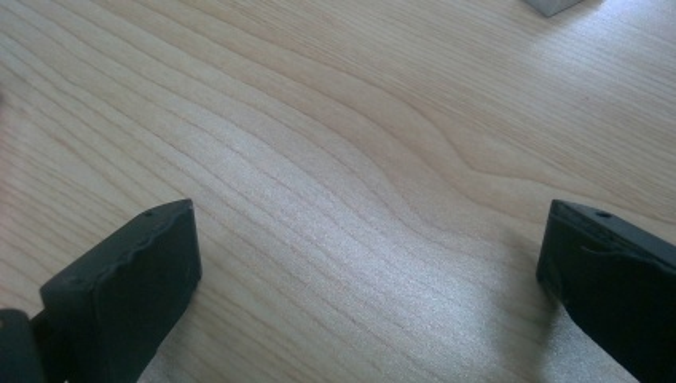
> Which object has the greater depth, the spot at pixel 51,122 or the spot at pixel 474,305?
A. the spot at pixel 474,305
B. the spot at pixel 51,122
B
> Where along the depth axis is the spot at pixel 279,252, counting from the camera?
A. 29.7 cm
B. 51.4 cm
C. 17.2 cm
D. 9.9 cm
D
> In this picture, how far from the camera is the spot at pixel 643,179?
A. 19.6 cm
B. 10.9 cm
B
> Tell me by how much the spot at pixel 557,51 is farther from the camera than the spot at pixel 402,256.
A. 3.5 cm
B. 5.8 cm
A
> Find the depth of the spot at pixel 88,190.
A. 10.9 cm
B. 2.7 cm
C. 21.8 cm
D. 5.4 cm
A
